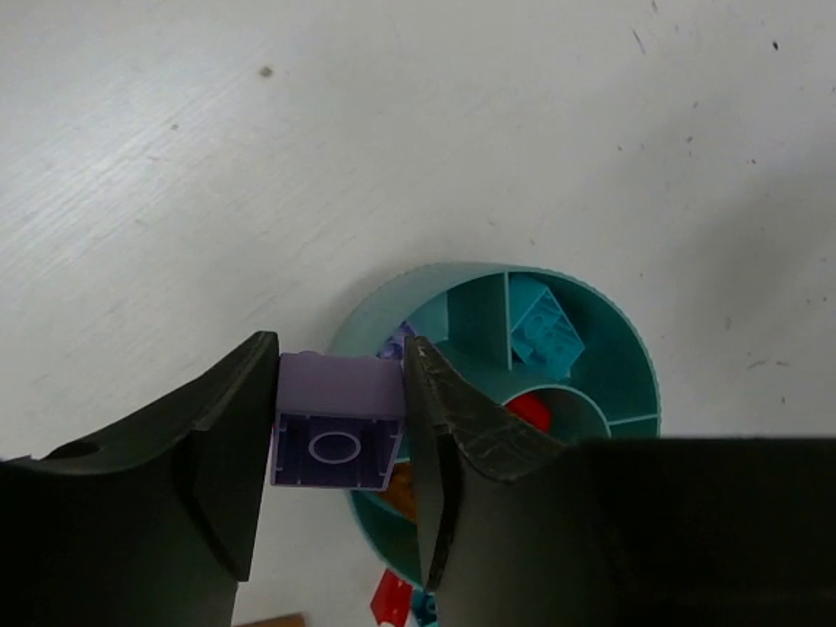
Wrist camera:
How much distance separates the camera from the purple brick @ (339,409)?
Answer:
approx. 129 millimeters
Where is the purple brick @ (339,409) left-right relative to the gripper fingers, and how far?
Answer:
1 millimeter right
